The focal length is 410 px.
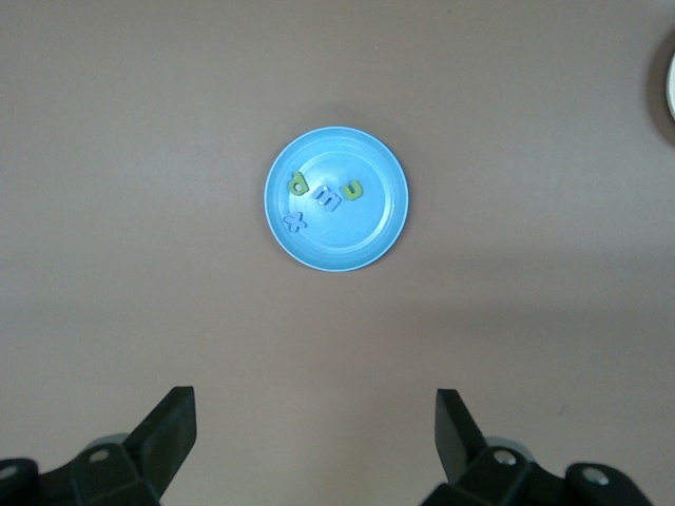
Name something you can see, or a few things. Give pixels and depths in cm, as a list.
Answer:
- blue plate [354, 237]: 59.1 cm

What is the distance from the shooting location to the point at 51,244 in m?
0.612

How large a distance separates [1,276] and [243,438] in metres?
0.446

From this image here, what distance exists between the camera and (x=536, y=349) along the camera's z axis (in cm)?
60.9

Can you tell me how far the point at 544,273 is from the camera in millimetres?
595

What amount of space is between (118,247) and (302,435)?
0.402 meters

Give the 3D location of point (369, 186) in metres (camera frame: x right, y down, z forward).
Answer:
(0.041, -0.102, 0.582)

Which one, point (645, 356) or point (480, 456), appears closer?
point (480, 456)

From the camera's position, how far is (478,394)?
2.033ft

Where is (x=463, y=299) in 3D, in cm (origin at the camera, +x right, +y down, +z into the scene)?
(18.1, 6.3, 60.3)

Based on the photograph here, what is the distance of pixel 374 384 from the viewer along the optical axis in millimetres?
622

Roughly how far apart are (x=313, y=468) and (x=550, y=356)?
40.3 cm

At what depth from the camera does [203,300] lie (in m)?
0.616

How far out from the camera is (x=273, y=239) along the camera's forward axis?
1.973 ft

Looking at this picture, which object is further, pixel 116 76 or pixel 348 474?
pixel 348 474

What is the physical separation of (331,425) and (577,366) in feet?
1.257

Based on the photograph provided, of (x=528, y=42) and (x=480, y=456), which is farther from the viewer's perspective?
(x=528, y=42)

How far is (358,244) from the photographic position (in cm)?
59.1
